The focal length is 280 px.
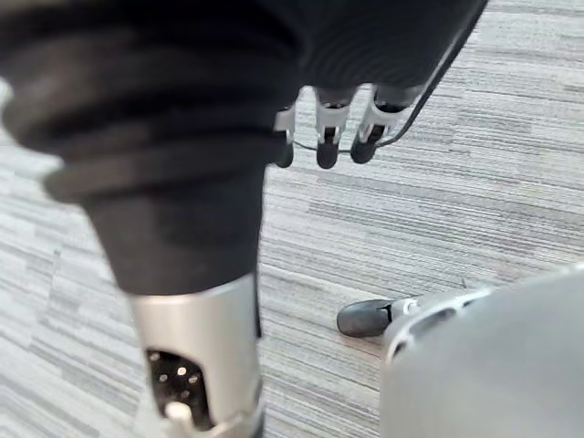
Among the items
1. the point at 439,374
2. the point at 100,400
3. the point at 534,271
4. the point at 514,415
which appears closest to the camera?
the point at 514,415

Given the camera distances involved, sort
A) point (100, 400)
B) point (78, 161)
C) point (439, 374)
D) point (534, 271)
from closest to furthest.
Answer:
point (78, 161), point (439, 374), point (534, 271), point (100, 400)

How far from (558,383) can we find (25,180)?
1.233 m

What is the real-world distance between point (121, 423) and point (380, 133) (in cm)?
91.0

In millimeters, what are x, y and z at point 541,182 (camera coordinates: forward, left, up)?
(498, -474, 86)

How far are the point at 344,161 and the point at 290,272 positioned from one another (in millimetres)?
272

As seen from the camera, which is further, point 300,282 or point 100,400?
point 100,400

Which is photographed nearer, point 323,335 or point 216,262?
point 216,262

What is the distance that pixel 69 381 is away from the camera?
758 millimetres

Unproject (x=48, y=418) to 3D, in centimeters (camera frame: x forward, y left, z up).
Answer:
(77.0, 67.7, -54.4)

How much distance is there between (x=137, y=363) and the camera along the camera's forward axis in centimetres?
70.1

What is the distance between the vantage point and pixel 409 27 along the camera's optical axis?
62 mm

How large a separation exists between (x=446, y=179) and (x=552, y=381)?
1.677 feet

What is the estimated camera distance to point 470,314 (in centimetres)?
17.7

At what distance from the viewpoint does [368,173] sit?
58.4 cm

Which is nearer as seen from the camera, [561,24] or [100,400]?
[561,24]

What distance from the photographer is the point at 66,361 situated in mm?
767

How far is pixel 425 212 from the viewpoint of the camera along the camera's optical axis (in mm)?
547

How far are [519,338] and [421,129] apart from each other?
20.82 inches

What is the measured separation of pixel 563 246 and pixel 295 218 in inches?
19.55

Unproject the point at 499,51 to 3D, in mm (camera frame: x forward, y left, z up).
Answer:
(535, -428, 353)

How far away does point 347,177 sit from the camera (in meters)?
0.595

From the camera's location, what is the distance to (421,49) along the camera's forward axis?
0.072 meters
